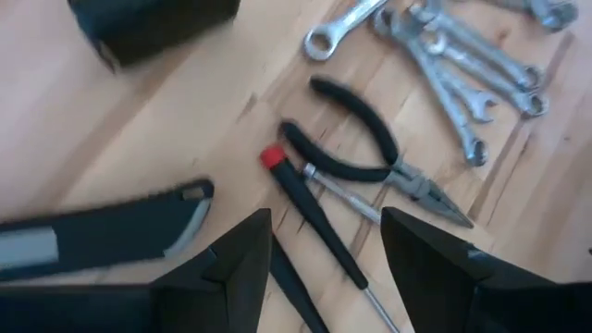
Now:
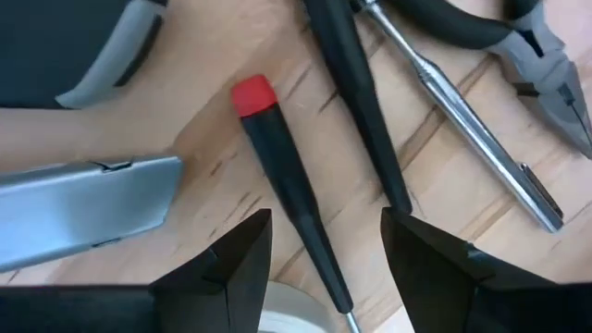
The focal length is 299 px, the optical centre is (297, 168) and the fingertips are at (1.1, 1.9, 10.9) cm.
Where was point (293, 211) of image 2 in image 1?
[291, 295]
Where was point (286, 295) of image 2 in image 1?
out of view
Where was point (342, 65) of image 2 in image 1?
[303, 204]
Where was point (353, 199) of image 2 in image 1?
[330, 284]
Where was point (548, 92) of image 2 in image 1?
[423, 196]
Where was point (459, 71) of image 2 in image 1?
[371, 196]
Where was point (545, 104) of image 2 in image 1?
[425, 203]
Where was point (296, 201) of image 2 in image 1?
[292, 287]
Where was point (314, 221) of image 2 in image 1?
[306, 301]
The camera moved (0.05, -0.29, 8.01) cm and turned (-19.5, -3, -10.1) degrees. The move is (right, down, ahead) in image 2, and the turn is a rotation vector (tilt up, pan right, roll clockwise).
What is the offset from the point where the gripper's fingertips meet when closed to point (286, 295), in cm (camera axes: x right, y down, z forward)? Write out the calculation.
In image 1: out of view, so can't triangulate
Depth ≈ 12.1 cm
Right of the camera = (x - centre x) × depth / focal length = (286 - 297) × 12.1 / 299 = -0.4 cm
Down from the camera = (y - centre y) × depth / focal length = (295 - 168) × 12.1 / 299 = 5.1 cm
Offset = (right, down, depth) - fingertips = (-0.4, 5.1, 12.1) - (1.1, 1.9, 10.9) = (-1.5, 3.2, 1.2) cm
Between the fingers? no
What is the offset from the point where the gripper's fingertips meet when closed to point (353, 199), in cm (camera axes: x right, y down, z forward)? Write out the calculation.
In image 1: (330, 284)
Lens distortion: small
Without the rotation = (330, 284) rotated by (19.5, 3, 10.1) degrees = (332, 183)
Disparity in x = 332 - 353 = -21 px
Pixels from centre = 332 - 297 = 35 px
Depth = (focal length × move right - pixels from centre × move ahead) / disparity = (299 × 0.05 - 35 × 8.01) / (-21) = (14.95 - 280.35) / (-21) = -265.4 / (-21) = 12.6 cm
Right of the camera = (x - centre x) × depth / focal length = (353 - 297) × 12.6 / 299 = 2.4 cm
Down from the camera = (y - centre y) × depth / focal length = (199 - 168) × 12.6 / 299 = 1.3 cm
Offset = (right, down, depth) - fingertips = (2.4, 1.3, 12.6) - (1.1, 1.9, 10.9) = (1.3, -0.6, 1.7) cm
Between the fingers? no
